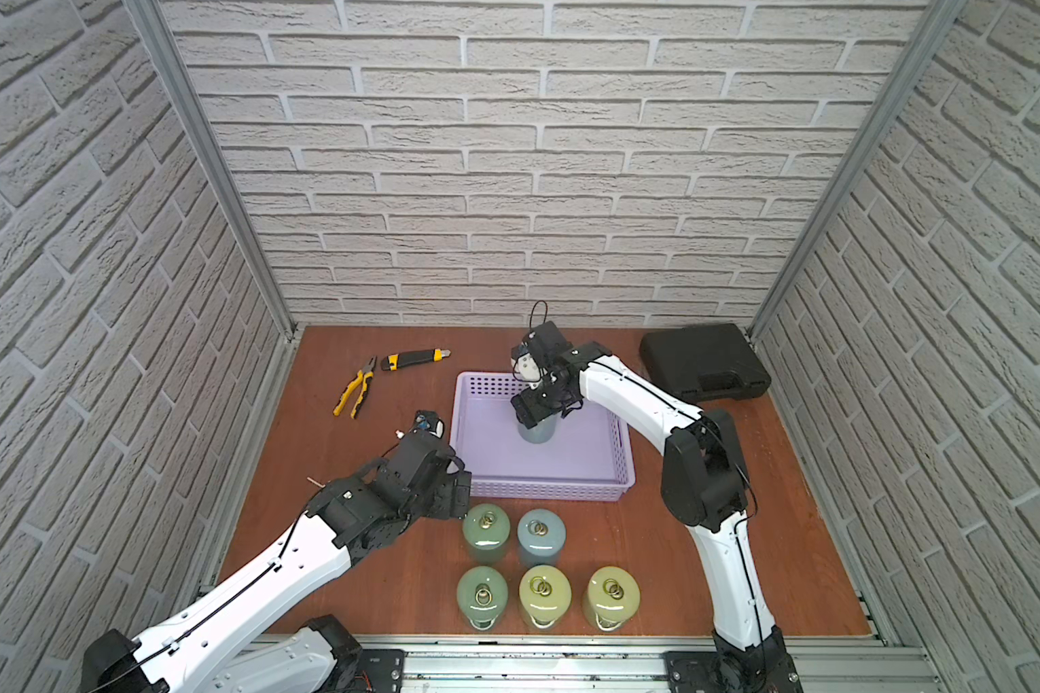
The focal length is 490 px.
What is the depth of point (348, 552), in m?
0.500
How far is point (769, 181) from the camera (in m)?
0.969
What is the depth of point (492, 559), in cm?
86.7
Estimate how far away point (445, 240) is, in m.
1.077
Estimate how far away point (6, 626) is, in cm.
55.4
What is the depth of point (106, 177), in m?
0.681
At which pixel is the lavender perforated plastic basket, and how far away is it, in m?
(592, 453), 1.006 m
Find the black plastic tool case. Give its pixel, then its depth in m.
(714, 361), 1.100 m
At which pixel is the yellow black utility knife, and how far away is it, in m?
(388, 363), 1.138 m
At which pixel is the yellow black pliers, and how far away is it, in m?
(361, 378), 1.104 m
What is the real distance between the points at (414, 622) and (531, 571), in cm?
21.6
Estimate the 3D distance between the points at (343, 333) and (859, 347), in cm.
110.4
